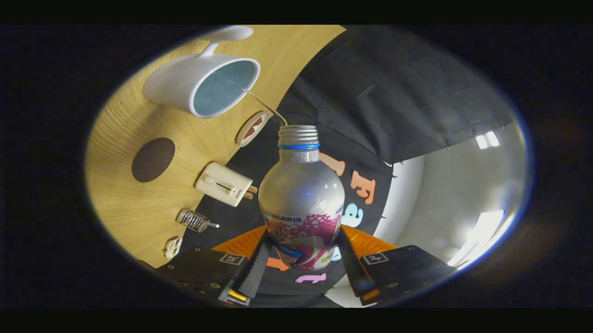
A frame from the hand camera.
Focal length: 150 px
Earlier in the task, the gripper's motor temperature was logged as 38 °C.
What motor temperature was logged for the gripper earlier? 38 °C
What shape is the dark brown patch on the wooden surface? Round
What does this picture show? A gripper holds a metallic bottle with an open, threaded neck, with a white mug and other small objects on a wooden surface nearby.
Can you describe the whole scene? A fisheye view shows a gripper with black and orange jaws around a silvery bottle with a colourful printed design. To the left is a light wooden surface with a mug, a whitish box-like object and a few other small things. Black material with colourful letter shapes lies behind the bottle, and a shiny grey curved surface is on the right.
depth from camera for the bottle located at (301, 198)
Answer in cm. 9.1
